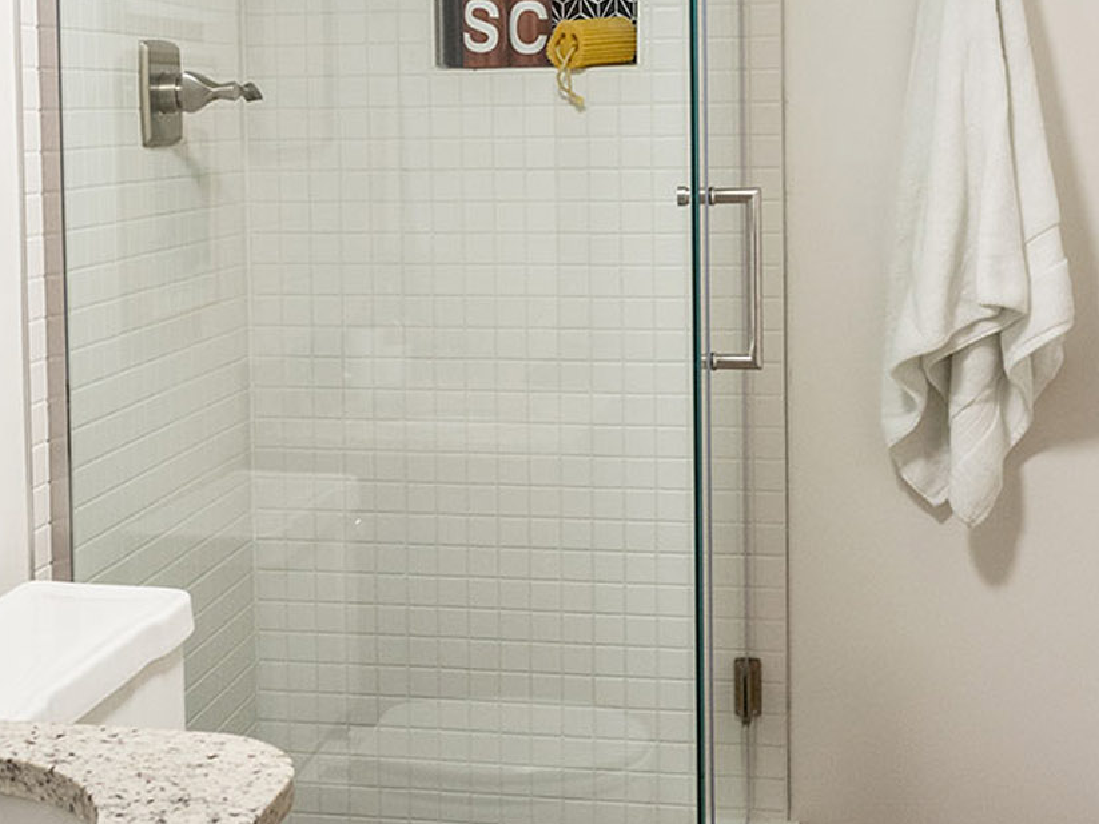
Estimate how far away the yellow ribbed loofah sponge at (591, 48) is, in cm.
240.6
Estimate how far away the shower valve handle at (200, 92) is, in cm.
256.4
